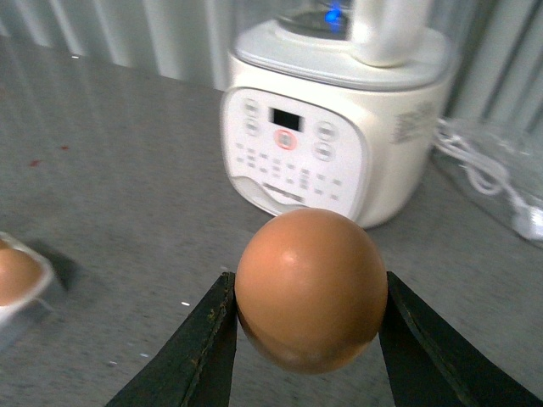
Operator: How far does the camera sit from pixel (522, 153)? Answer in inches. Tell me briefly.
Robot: In this image, the depth of pixel (522, 153) is roughly 16.2 inches.
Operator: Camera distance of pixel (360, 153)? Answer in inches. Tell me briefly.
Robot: In camera coordinates, pixel (360, 153) has a depth of 10.5 inches.
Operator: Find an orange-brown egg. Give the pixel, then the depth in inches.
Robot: (310, 291), 3.0 inches
